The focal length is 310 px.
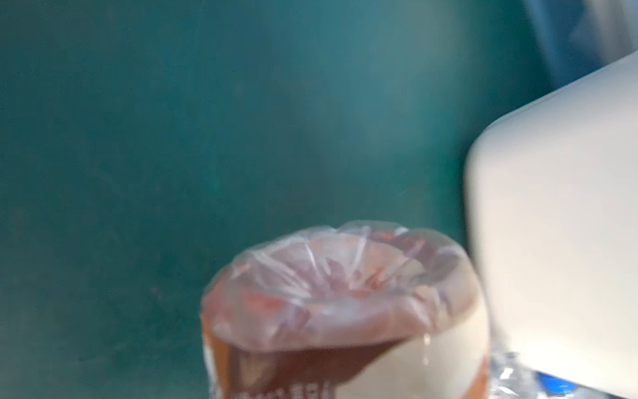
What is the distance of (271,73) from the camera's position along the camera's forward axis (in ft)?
0.58

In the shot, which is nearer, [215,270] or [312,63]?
[215,270]

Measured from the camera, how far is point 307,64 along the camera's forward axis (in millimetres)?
189

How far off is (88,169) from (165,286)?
0.05 meters

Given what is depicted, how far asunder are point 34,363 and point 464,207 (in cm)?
25.8

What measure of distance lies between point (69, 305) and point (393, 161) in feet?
0.58

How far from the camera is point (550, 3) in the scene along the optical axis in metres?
0.34

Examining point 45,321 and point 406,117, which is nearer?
point 45,321

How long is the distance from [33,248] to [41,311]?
0.069 feet

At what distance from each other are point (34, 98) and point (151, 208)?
0.163ft

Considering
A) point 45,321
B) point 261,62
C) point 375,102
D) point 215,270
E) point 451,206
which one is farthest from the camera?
point 451,206

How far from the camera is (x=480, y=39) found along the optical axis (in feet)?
0.95

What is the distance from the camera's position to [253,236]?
6.25 inches

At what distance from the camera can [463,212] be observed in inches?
9.64

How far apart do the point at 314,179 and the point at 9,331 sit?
131 mm

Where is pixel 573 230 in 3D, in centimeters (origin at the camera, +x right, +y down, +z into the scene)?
(15.7, 1.7, 17.3)

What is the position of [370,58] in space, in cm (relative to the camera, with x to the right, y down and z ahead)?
(3.5, -8.6, 21.5)

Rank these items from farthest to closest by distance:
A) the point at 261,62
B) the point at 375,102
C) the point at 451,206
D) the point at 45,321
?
1. the point at 451,206
2. the point at 375,102
3. the point at 261,62
4. the point at 45,321

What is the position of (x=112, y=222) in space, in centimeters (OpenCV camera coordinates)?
(-8.0, 0.9, 13.3)

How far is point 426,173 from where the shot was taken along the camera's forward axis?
228 millimetres

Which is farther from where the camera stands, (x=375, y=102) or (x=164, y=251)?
(x=375, y=102)

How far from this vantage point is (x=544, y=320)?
189mm

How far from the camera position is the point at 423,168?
0.23m
